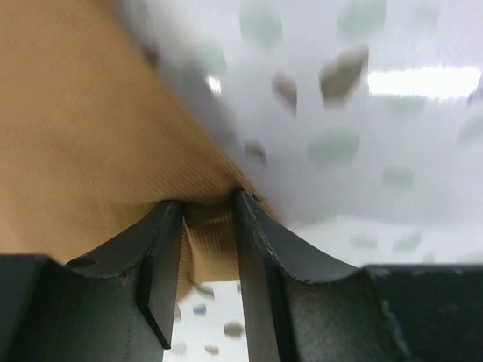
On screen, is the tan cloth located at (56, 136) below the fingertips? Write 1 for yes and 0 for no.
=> 0.
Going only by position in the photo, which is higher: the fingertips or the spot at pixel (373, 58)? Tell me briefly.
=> In the photo, the spot at pixel (373, 58) appears higher than the fingertips.
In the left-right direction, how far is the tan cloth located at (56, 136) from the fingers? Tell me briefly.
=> It's 2.3 in left.
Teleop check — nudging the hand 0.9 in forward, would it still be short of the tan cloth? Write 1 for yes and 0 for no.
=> 0
